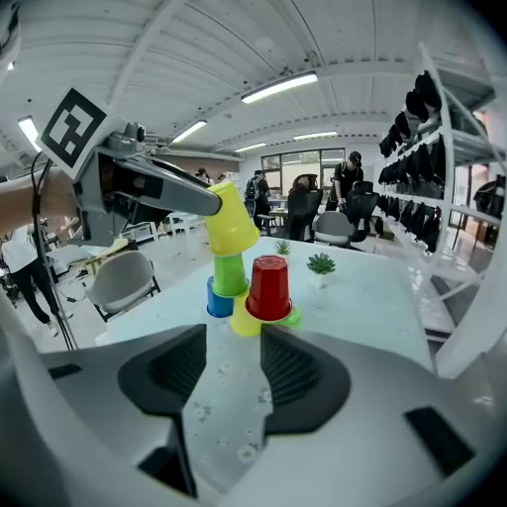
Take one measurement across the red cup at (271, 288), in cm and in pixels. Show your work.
Real span ≈ 4.9 cm
Opposite edges: (251, 288), (287, 288)
Span in pixels = 287 - 251 = 36 px
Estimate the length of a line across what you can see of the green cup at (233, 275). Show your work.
Real span ≈ 5.3 cm
Opposite edges: (214, 275), (245, 275)
Span in pixels = 245 - 214 = 31 px
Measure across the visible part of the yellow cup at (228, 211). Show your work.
Real span ≈ 8.5 cm
Opposite edges: (223, 182), (237, 253)
Span in pixels = sqrt((237 - 223)^2 + (253 - 182)^2) = 72 px
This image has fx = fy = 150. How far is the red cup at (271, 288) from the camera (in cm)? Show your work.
Depth = focal length * real span / span in pixels = 150 * 4.9 / 36 = 20.4 cm
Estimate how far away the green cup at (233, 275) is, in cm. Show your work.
Depth = focal length * real span / span in pixels = 150 * 5.3 / 31 = 25.6 cm
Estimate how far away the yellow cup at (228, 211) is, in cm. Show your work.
Depth = focal length * real span / span in pixels = 150 * 8.5 / 72 = 17.7 cm
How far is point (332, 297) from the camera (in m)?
0.318
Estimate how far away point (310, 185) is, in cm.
122.9
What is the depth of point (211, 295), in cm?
30.1
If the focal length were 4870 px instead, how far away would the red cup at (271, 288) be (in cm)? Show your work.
Depth = focal length * real span / span in pixels = 4870 * 4.9 / 36 = 662.9 cm
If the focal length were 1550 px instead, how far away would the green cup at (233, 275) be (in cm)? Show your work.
Depth = focal length * real span / span in pixels = 1550 * 5.3 / 31 = 265.0 cm
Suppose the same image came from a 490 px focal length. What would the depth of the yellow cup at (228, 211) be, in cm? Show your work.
Depth = focal length * real span / span in pixels = 490 * 8.5 / 72 = 57.8 cm
